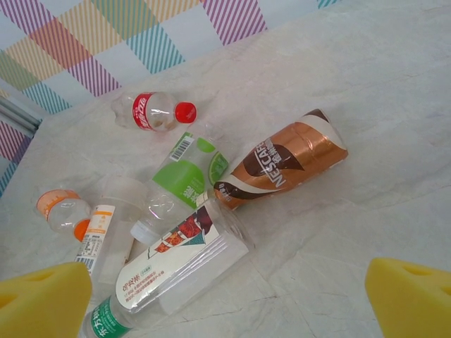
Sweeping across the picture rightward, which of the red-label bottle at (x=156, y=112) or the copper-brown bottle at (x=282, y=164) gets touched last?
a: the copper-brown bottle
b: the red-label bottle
a
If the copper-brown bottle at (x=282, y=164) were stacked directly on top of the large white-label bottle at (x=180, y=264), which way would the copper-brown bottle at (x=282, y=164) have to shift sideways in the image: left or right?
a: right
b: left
b
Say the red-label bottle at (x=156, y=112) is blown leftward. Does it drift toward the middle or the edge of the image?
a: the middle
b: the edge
b
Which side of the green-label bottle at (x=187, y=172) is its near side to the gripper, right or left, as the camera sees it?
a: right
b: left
a
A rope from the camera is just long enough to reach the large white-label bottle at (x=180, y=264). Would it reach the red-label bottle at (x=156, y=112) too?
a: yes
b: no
b
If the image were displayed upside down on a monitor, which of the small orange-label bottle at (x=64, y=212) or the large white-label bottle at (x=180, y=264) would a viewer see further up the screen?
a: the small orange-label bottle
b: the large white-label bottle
b
